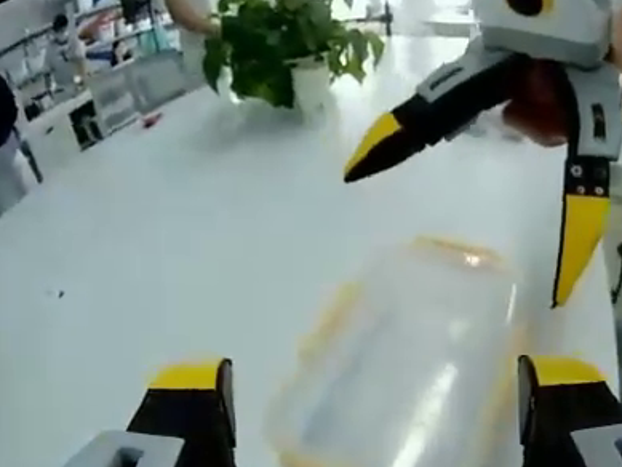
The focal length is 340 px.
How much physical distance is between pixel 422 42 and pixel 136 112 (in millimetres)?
2347

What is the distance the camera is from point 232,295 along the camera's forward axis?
1.072 feet

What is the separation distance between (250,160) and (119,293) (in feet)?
1.00

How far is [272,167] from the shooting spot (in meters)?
0.52

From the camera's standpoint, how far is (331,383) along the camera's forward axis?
239 mm

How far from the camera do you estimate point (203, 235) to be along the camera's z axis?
1.350 feet

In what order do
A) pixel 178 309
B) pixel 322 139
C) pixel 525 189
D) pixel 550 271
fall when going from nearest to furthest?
pixel 550 271
pixel 178 309
pixel 525 189
pixel 322 139

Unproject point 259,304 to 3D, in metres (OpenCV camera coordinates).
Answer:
(-0.049, 0.066, 0.312)

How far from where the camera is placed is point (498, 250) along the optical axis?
12.07 inches

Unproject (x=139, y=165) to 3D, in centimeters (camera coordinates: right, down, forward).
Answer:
(-36.6, -13.0, 64.1)

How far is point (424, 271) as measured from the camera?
0.31 meters

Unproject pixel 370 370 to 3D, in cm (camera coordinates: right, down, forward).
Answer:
(4.1, 10.4, 24.1)

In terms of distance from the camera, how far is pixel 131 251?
16.07 inches

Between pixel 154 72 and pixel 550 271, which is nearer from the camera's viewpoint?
pixel 550 271

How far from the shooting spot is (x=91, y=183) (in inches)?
24.74

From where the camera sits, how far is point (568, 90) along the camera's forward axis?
130 millimetres

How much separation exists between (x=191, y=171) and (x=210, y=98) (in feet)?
1.71

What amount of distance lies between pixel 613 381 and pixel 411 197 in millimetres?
309

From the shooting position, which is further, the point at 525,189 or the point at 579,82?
the point at 525,189

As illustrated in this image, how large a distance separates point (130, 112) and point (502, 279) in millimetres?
3005

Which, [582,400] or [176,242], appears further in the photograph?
[176,242]

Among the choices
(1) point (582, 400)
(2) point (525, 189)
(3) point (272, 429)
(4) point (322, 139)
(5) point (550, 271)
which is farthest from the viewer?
(4) point (322, 139)
